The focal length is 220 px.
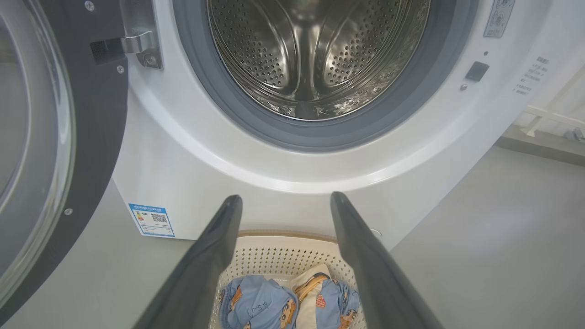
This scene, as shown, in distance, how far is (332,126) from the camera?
34.9 centimetres

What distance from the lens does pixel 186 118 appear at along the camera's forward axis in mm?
305

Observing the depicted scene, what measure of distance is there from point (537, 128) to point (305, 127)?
153.5 centimetres

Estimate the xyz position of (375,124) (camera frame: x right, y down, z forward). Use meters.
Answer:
(0.122, -0.050, 0.327)

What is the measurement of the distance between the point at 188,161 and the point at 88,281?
337mm

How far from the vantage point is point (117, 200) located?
545 mm

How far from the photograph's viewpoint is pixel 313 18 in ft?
1.637

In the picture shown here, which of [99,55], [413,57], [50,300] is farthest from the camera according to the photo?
[50,300]

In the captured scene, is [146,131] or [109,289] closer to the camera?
[146,131]

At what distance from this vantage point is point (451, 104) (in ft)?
1.001

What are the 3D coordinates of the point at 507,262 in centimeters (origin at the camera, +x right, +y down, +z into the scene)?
(63.1, 30.3, 63.1)

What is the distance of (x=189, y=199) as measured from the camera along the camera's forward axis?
396mm

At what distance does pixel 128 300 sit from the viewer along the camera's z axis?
406mm

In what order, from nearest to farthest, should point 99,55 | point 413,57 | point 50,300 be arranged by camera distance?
point 99,55 → point 413,57 → point 50,300

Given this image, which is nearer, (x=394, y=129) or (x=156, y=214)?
(x=394, y=129)

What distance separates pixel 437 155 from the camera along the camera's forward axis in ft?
1.131

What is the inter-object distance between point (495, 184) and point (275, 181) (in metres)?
1.031

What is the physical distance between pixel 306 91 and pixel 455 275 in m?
0.618

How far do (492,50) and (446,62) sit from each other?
5.5cm

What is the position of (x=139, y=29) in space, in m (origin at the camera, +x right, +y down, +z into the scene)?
(-0.155, -0.133, 0.225)

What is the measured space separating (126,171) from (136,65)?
0.582ft

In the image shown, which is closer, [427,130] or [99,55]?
[99,55]

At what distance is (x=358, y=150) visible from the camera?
1.177ft
